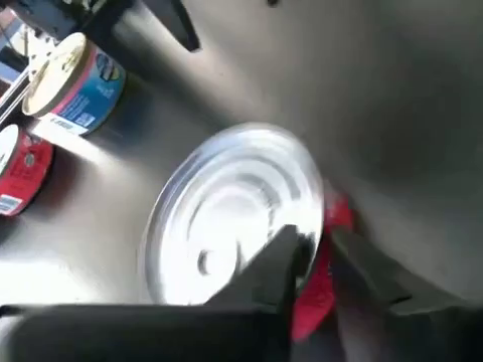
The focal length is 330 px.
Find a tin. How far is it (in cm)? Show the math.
Pixel: (74, 91)
Endpoints: (50, 121), (104, 53)
Size in the image = √((104 - 50)² + (121 - 53)²) = 87 px
Real size ≈ 7.7 cm
Depth = focal length × real size / size in the image = 330 × 7.7 / 87 = 29.2 cm
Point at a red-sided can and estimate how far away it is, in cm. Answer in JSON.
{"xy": [7, 175], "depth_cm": 29.1}
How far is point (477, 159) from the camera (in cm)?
11.5
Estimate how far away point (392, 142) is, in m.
0.13
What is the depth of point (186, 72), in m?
0.24
